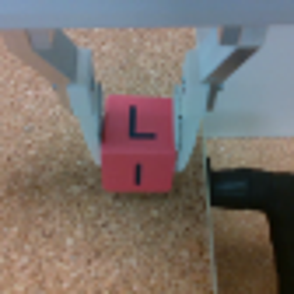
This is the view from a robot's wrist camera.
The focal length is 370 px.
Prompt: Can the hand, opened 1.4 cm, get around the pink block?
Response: no

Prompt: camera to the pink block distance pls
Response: 17.5 cm

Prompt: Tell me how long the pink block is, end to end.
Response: 4.8 cm

